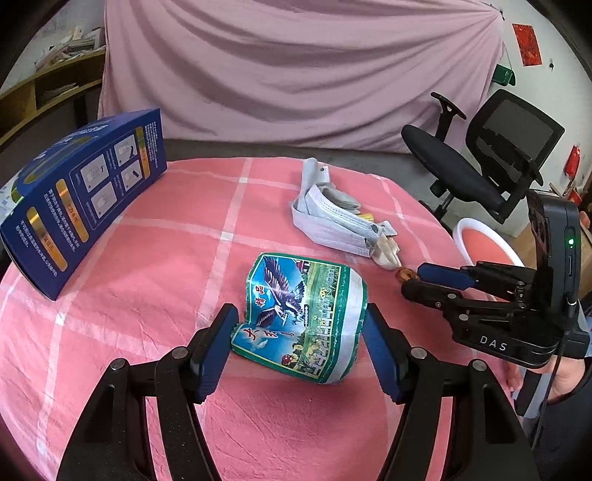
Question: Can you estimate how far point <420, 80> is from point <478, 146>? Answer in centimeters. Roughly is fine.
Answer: ~43 centimeters

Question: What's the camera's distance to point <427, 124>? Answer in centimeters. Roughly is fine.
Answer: Close to 87 centimeters.

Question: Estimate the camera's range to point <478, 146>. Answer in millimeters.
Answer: It's roughly 757 millimeters from the lens.

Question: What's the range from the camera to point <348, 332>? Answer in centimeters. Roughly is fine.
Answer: Maybe 10 centimeters.

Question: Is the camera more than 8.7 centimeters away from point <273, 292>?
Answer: yes

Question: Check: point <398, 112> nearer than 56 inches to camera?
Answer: yes

